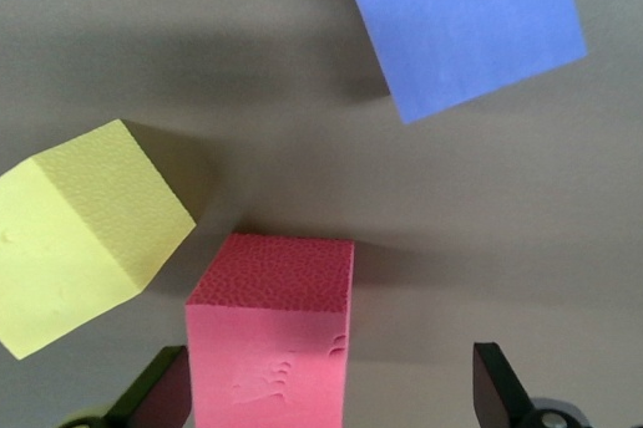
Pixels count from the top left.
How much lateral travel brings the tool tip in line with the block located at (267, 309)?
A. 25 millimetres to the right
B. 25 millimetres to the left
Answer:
B.
